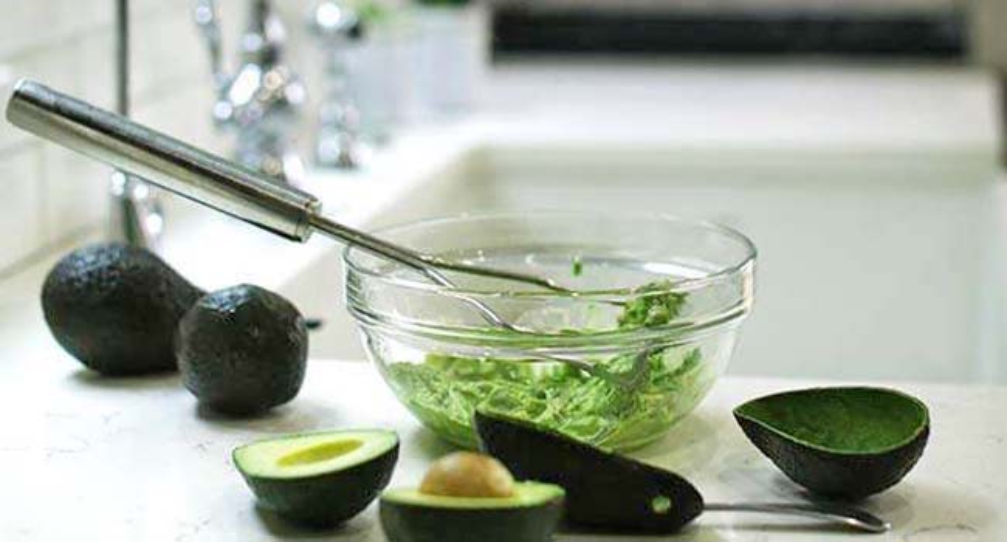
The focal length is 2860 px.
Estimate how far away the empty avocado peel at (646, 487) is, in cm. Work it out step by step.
Opposite edges: (475, 425), (883, 531)
Real size ≈ 19.6 cm
Size in the image = √((883 − 475)² + (531 − 425)²) = 422 px
Distance = focal length × real size ÷ size in the image = 2860 × 19.6 ÷ 422 = 132.8 cm
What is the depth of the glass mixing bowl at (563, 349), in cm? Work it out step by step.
Opposite edges: (345, 303), (750, 310)
Real size ≈ 20.3 cm
Size in the image = √((750 − 345)² + (310 − 303)²) = 405 px
Distance = focal length × real size ÷ size in the image = 2860 × 20.3 ÷ 405 = 143.4 cm
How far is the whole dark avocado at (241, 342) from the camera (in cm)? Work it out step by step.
Opposite edges: (175, 350), (308, 350)
Real size ≈ 7.0 cm
Size in the image = 308 − 175 = 133 px
Distance = focal length × real size ÷ size in the image = 2860 × 7.0 ÷ 133 = 150.5 cm
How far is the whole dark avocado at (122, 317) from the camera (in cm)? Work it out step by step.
Opposite edges: (40, 292), (203, 292)
Real size ≈ 9.0 cm
Size in the image = 203 − 40 = 163 px
Distance = focal length × real size ÷ size in the image = 2860 × 9.0 ÷ 163 = 157.9 cm
